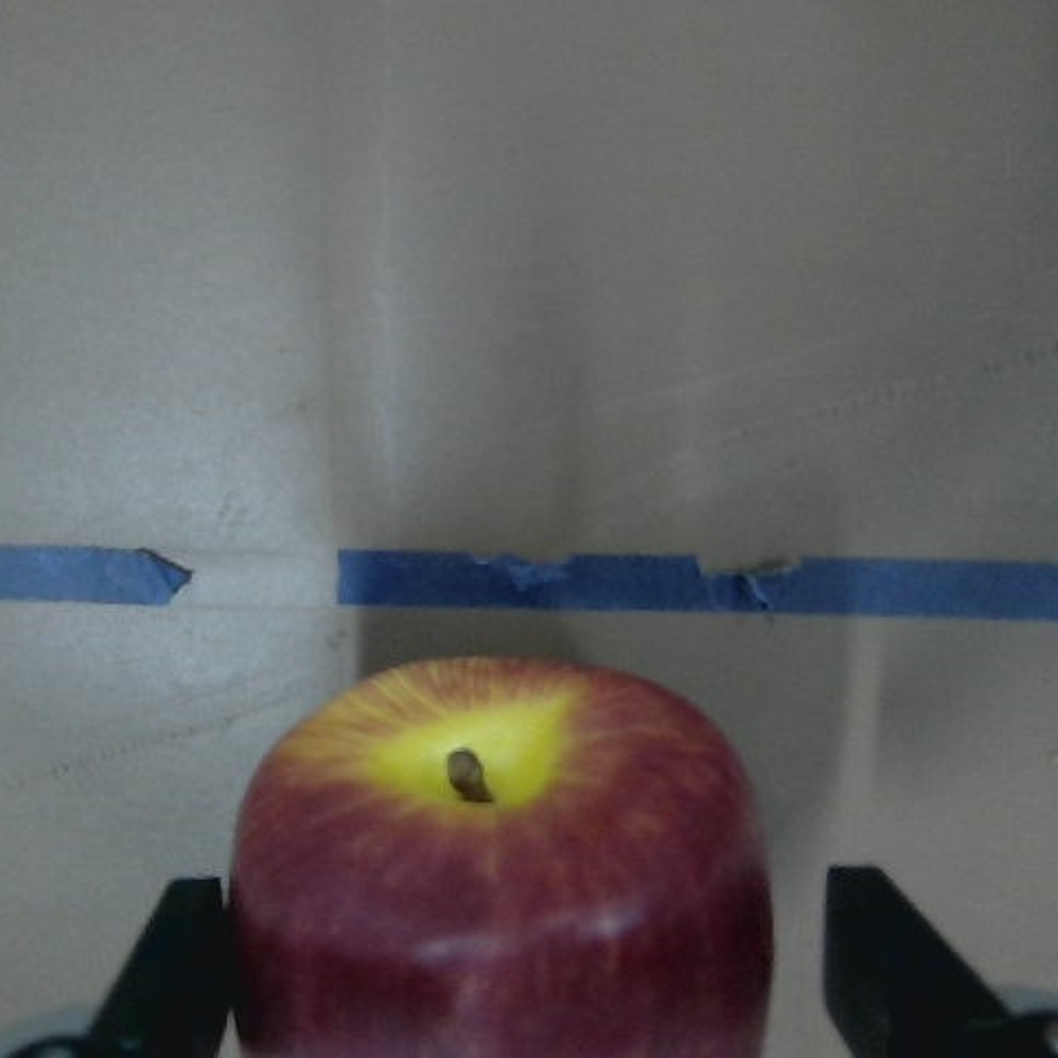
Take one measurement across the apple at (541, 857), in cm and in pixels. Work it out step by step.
Physical size ≈ 6.9 cm
Endpoints: (234, 857), (763, 857)
Apparent size = 763 − 234 = 529 px
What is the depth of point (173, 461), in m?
0.17
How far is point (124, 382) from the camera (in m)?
0.16
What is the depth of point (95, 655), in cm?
17.7
